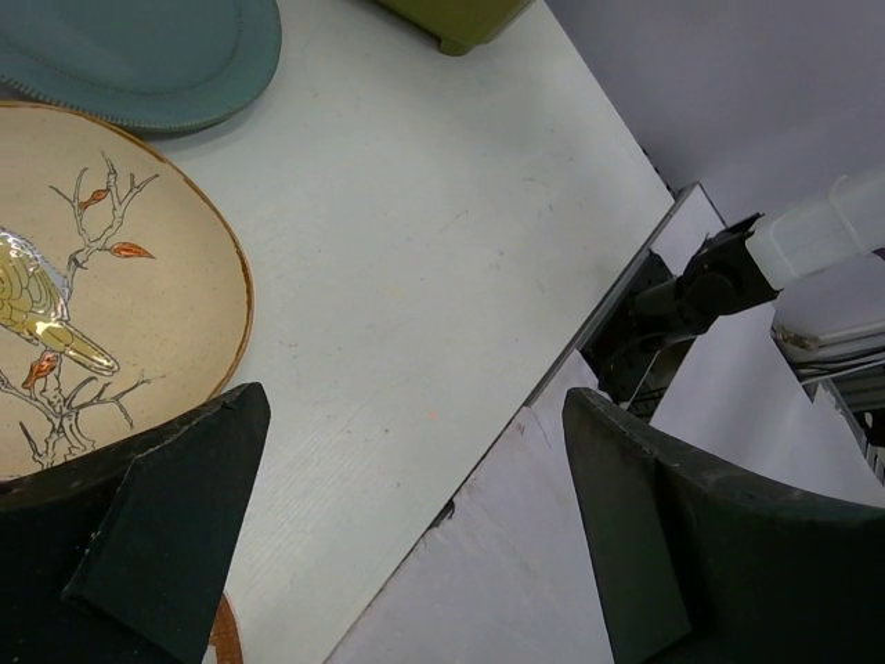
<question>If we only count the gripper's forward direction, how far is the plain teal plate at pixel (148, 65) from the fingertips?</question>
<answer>Approx. 26.5cm.</answer>
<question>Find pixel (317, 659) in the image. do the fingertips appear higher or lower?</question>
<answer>Higher.</answer>
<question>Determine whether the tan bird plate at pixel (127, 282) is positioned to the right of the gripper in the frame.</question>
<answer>No.</answer>
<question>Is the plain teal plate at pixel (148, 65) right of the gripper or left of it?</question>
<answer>Left.</answer>
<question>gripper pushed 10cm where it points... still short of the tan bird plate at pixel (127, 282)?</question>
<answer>Yes.</answer>
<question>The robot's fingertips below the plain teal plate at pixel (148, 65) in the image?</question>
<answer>Yes.</answer>
